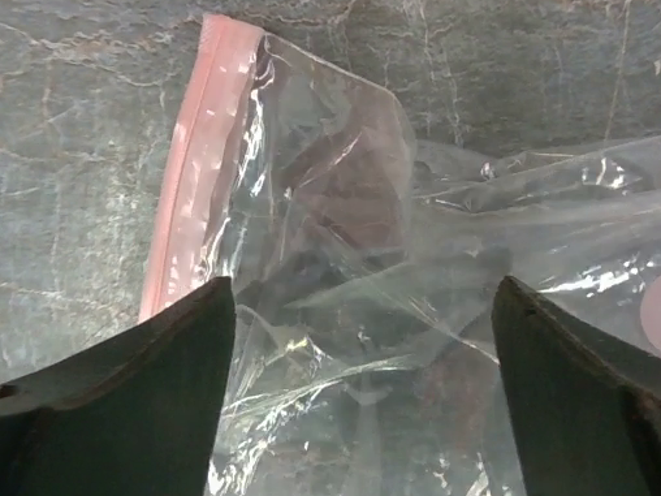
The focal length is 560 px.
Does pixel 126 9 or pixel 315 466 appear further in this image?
pixel 315 466

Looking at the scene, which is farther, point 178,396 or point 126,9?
point 126,9

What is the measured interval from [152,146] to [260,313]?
2.16 inches

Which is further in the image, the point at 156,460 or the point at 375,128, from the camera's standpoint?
the point at 375,128

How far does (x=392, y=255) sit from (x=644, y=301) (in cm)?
7.9

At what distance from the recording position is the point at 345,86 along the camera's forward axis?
15.3 cm

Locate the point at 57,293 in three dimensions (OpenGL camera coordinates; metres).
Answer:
(-0.076, -0.012, -0.162)

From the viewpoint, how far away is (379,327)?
0.541 feet

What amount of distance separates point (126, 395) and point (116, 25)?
108 mm

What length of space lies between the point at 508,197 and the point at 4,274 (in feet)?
0.468

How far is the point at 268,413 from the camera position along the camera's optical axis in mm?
169

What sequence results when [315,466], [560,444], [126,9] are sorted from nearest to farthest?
[560,444], [126,9], [315,466]

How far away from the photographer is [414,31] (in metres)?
0.151

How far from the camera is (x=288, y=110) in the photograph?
15.4 centimetres

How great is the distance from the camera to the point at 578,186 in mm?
158

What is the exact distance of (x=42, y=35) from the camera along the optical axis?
0.495 feet

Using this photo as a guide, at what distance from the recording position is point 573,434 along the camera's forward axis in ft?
0.275

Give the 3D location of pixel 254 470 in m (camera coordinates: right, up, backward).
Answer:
(-0.022, -0.066, -0.172)

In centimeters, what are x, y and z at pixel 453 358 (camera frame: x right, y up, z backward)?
(3.7, -3.3, -16.7)

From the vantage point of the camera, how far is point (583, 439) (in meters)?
0.079

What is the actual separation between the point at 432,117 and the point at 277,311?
7.0cm

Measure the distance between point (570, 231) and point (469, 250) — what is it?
31 mm

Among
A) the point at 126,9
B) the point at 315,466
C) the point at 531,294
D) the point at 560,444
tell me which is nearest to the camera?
the point at 560,444
